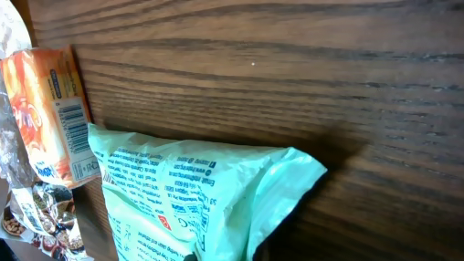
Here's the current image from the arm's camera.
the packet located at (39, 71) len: 74 millimeters.
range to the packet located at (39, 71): 145 millimeters.
